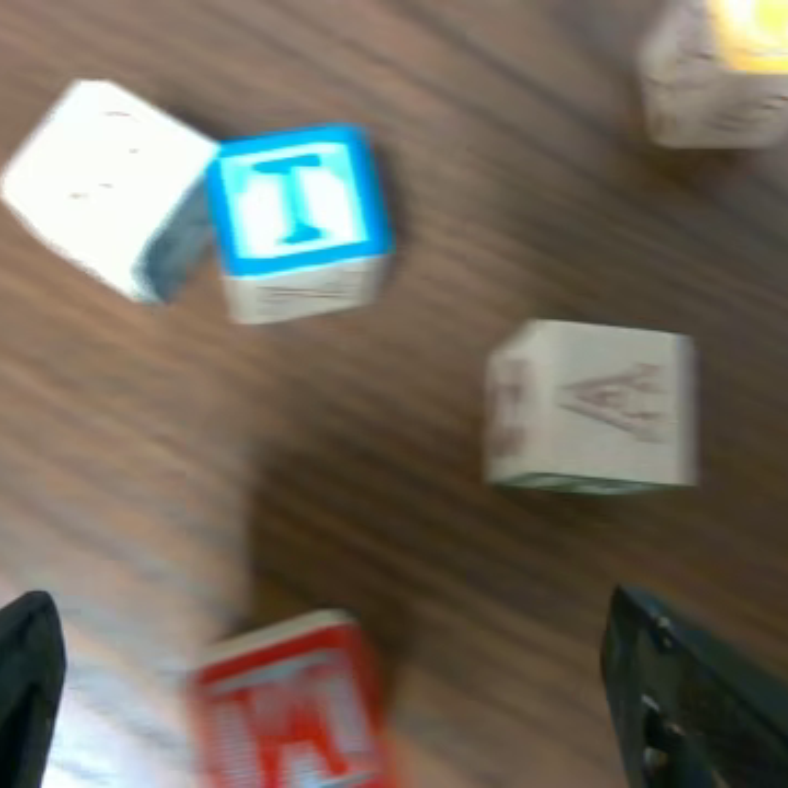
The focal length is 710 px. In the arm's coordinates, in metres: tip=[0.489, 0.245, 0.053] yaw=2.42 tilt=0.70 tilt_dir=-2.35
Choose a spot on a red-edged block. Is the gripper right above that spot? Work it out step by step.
Red-edged block: at (285, 688)
Where the gripper would land: (311, 636)
Offset right in the picture ≈ -0.004 m
Offset up in the picture ≈ -0.009 m
Picture right, in the arm's axes = (cos(yaw), sin(yaw)) = (cos(2.42), sin(2.42)) = (-0.751, 0.661)
Picture up, in the arm's axes = (-sin(yaw), cos(yaw)) = (-0.661, -0.751)
Move = offset right × picture right + offset up × picture up = -0.004 × (-0.751, 0.661) + (-0.009) × (-0.661, -0.751) = (0.009, 0.004) m
New position = tip + move = (0.489, 0.245) + (0.009, 0.004) = (0.498, 0.249) m
Length of the move = √(0.009² + 0.004²) = 0.010 m
Lined up (within 0.02 m)? 0.010 < 0.02, so yes
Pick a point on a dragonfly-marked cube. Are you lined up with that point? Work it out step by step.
Dragonfly-marked cube: at (294, 182)
Where the gripper would land: (311, 636)
Offset right in the picture ≈ -0.004 m
Offset up in the picture ≈ 0.085 m
Picture right, in the arm's axes = (cos(yaw), sin(yaw)) = (cos(2.42), sin(2.42)) = (-0.751, 0.661)
Picture up, in the arm's axes = (-sin(yaw), cos(yaw)) = (-0.661, -0.751)
Move = offset right × picture right + offset up × picture up = -0.004 × (-0.751, 0.661) + 0.085 × (-0.661, -0.751) = (-0.053, -0.066) m
New position = tip + move = (0.489, 0.245) + (-0.053, -0.066) = (0.436, 0.179) m
Length of the move = √((-0.053)² + (-0.066)²) = 0.085 m
Lined up (within 0.02 m)? 0.085 ≥ 0.02, so no
